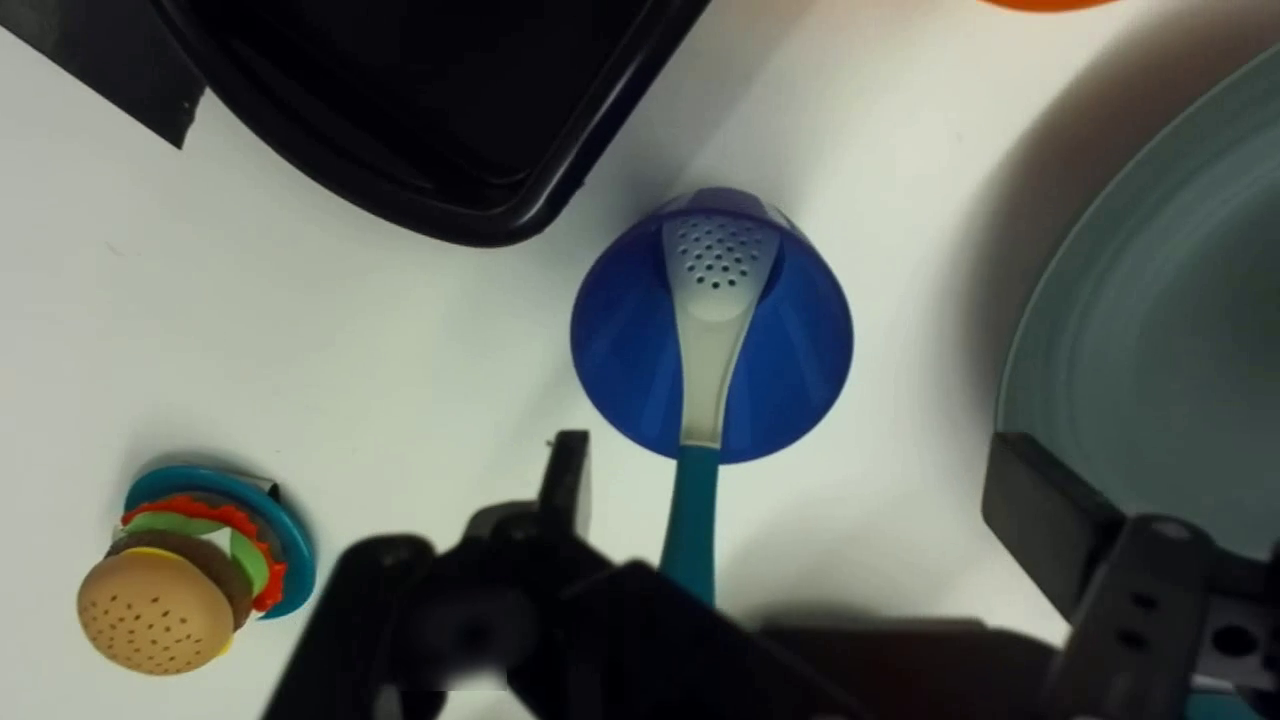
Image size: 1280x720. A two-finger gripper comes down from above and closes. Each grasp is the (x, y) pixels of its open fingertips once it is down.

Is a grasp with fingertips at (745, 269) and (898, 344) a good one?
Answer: No

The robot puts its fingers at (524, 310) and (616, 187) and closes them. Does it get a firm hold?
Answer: No

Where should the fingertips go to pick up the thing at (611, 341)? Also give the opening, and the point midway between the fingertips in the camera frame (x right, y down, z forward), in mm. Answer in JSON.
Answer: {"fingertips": [[597, 516], [900, 365]], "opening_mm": 90, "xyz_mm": [24, 22, 188]}

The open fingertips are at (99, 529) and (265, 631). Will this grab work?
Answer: Yes

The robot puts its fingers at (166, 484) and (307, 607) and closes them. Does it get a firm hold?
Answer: No

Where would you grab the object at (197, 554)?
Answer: [[101, 523], [266, 634]]

